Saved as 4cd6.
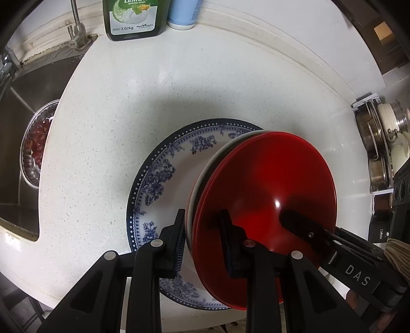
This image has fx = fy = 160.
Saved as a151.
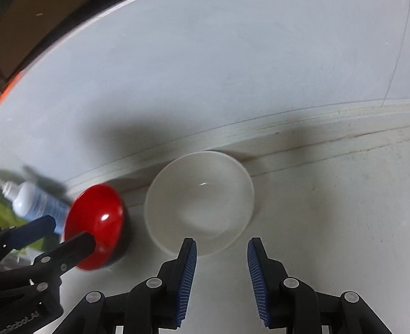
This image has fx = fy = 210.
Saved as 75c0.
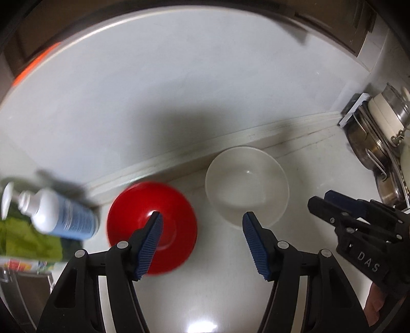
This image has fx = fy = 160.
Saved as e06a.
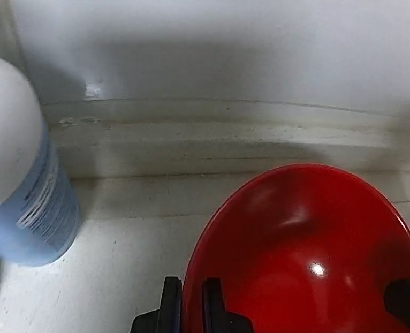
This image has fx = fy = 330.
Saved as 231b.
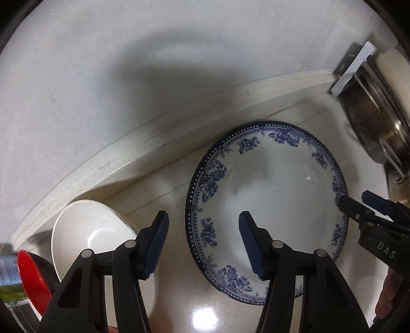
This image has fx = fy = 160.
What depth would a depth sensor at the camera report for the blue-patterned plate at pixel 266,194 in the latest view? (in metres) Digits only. 0.160
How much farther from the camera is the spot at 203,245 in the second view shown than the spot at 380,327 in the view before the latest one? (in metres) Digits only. 0.111
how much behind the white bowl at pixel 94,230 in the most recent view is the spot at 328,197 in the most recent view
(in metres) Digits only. 0.022
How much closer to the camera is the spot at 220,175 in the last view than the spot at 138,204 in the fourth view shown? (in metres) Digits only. 0.049
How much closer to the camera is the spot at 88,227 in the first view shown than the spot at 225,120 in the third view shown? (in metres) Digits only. 0.078
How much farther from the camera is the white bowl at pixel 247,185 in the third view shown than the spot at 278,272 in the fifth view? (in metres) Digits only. 0.212
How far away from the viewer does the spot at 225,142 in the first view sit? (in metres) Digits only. 0.165
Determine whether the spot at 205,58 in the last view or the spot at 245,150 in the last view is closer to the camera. spot at 205,58 in the last view
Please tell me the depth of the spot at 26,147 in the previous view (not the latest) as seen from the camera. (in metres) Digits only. 0.093
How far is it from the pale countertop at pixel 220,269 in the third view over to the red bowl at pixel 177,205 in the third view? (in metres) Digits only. 0.121
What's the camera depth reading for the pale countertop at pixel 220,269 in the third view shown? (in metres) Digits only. 0.209
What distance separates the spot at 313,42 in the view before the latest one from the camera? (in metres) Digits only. 0.142
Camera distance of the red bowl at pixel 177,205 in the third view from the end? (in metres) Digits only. 0.204
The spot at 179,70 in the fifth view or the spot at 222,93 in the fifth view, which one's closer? spot at 179,70 in the fifth view
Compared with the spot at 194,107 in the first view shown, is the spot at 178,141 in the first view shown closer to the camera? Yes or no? yes
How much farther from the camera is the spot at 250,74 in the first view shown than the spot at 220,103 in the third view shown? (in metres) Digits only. 0.052
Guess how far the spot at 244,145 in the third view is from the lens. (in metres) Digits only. 0.263
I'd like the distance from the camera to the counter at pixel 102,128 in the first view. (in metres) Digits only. 0.151
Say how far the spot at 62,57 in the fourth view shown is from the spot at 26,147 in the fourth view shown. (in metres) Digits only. 0.056
